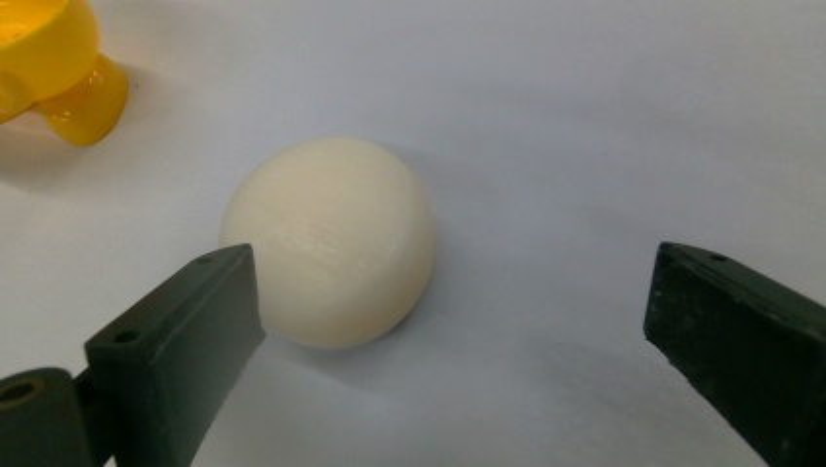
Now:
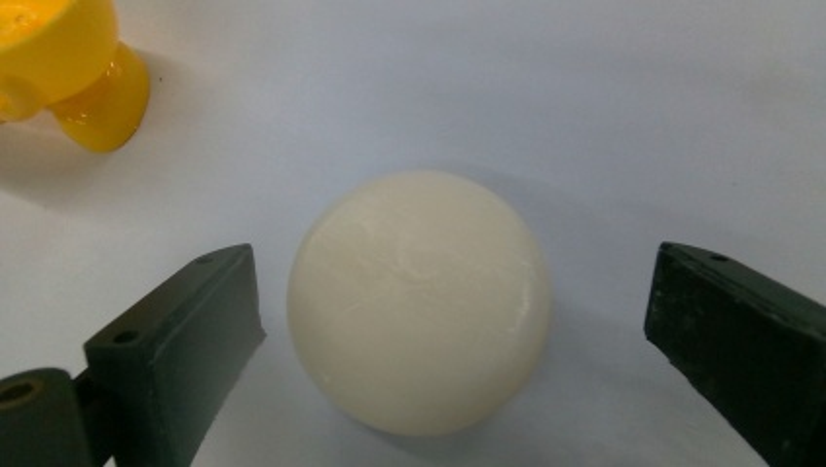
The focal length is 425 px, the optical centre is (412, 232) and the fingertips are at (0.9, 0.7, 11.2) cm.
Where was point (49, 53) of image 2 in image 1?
[38, 54]
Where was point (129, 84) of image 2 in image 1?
[109, 87]
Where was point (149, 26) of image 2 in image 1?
[127, 43]
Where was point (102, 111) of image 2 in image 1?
[84, 111]
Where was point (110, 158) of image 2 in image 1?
[89, 151]
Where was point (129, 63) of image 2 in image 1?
[109, 71]
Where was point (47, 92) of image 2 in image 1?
[37, 89]
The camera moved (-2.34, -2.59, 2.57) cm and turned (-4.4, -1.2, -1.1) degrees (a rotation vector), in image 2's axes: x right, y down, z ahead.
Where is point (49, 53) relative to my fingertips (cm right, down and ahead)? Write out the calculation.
Same point in image 1: (38, 54)
Lens distortion: small
With the camera's turn undone = (38, 54) rotated by (4.4, 1.2, 1.1) degrees = (44, 11)
Parallax in y = 11 - 53 = -42 px
Pixels from centre = 11 - 232 = -221 px
Depth = (focal length * move down - pixels from centre * move ahead) / parallax = (425 * (-2.59) - (-221) * 2.57) / (-42) = (-1100.75 - (-567.97)) / (-42) = -532.78 / (-42) = 12.7 cm
Right of the camera = (x - centre x) * depth / focal length = (49 - 412) * 12.7 / 425 = -10.8 cm
Down from the camera = (y - centre y) * depth / focal length = (53 - 232) * 12.7 / 425 = -5.3 cm
From the fingertips = (right, down, depth) - fingertips = (-10.8, -5.3, 12.7) - (0.9, 0.7, 11.2) = (-11.7, -6.0, 1.5) cm
Is that point where the fingertips would close? no
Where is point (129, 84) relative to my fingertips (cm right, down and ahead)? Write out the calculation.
Same point in image 1: (109, 87)
Lens distortion: small
With the camera's turn undone = (109, 87) rotated by (4.4, 1.2, 1.1) degrees = (117, 46)
Parallax in y = 46 - 84 = -38 px
Pixels from centre = 46 - 232 = -186 px
Depth = (focal length * move down - pixels from centre * move ahead) / parallax = (425 * (-2.59) - (-186) * 2.57) / (-38) = (-1100.75 - (-478.02)) / (-38) = -622.73 / (-38) = 16.4 cm
Right of the camera = (x - centre x) * depth / focal length = (129 - 412) * 16.4 / 425 = -10.9 cm
Down from the camera = (y - centre y) * depth / focal length = (84 - 232) * 16.4 / 425 = -5.7 cm
From the fingertips = (right, down, depth) - fingertips = (-10.9, -5.7, 16.4) - (0.9, 0.7, 11.2) = (-11.8, -6.4, 5.2) cm
Is that point where the fingertips would close? no
